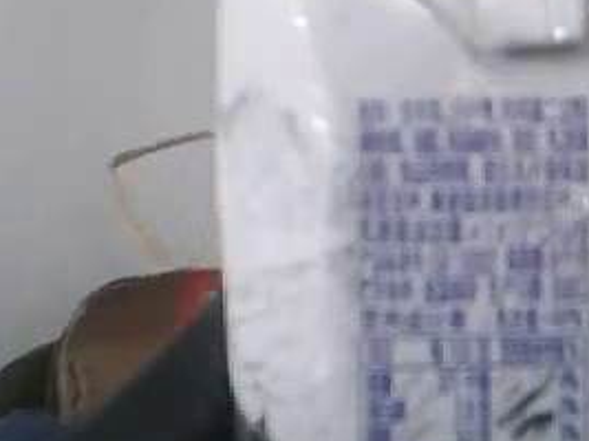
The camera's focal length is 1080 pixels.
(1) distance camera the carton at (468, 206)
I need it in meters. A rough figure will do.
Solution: Roughly 0.08 m.
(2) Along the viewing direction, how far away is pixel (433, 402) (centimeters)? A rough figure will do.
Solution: Roughly 8 cm.
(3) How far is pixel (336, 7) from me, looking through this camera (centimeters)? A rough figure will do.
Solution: Roughly 8 cm.
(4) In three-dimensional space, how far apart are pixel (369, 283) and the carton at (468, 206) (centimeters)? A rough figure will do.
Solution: Roughly 1 cm.
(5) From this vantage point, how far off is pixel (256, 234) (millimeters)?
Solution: Roughly 85 mm.
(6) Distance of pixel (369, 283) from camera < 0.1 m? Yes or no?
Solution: Yes.
